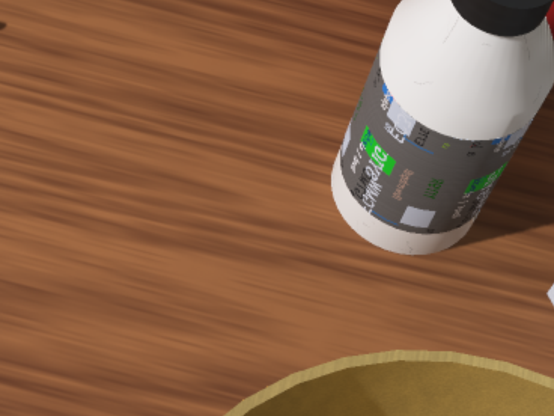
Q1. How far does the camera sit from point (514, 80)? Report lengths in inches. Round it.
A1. 17

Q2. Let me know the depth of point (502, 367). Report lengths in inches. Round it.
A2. 15

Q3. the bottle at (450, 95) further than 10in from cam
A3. yep

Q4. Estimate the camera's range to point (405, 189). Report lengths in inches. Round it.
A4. 19

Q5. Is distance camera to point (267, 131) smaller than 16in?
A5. nope

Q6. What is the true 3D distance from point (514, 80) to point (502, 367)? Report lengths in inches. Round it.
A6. 4

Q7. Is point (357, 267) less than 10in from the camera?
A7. nope

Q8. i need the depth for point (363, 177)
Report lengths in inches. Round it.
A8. 19

